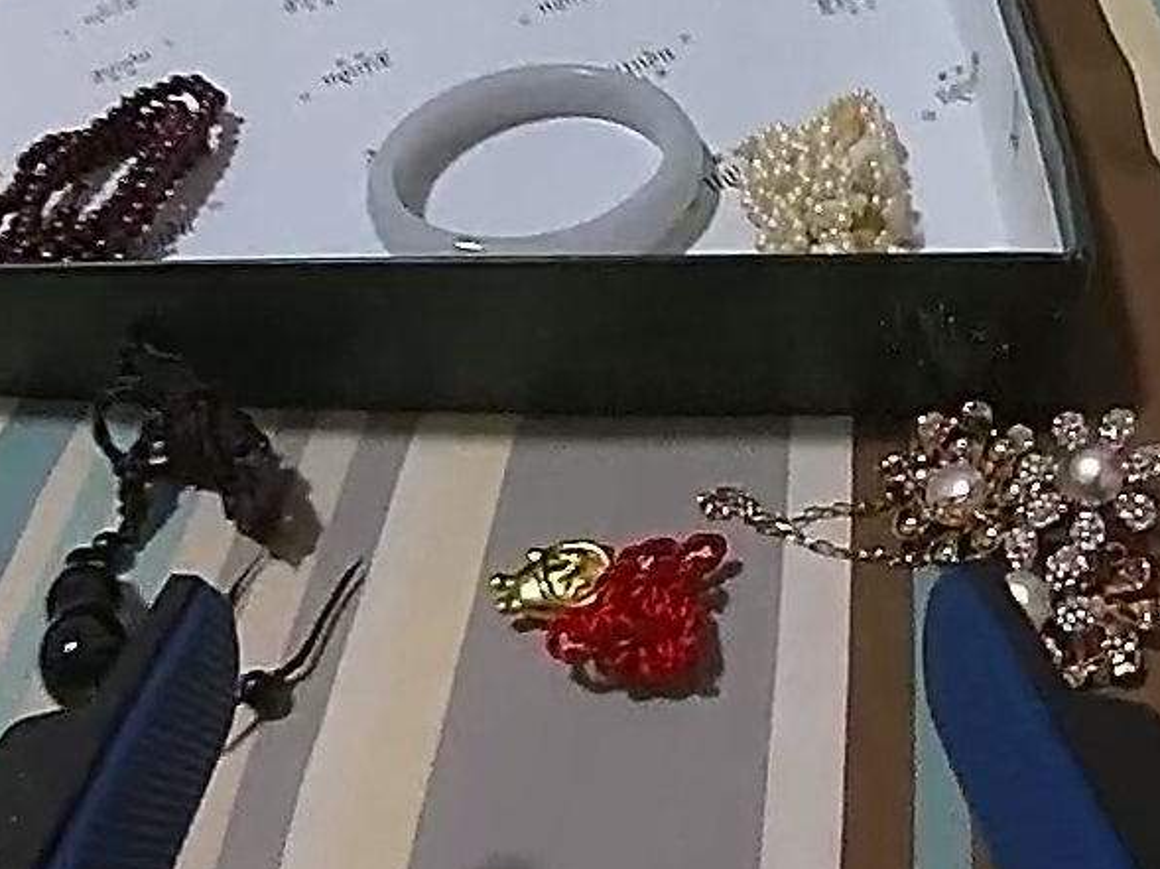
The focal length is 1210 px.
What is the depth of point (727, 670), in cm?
16.6
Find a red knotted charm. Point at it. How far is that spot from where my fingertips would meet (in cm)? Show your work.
Where the fingertips would meet: at (582, 625), depth ≈ 12.9 cm
Red knotted charm: at (637, 633), depth ≈ 16.3 cm
Ahead = object depth - fingertip depth = 16.3 - 12.9 = 3.4 cm
Right of the fingertips ≈ 0.8 cm
Down from the fingertips ≈ 1.1 cm
Total distance = √(ahead² + right² + down²) = √(3.4² + 0.8² + 1.1²) = 3.7 cm
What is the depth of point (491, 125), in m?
0.272
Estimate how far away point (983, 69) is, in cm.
25.3
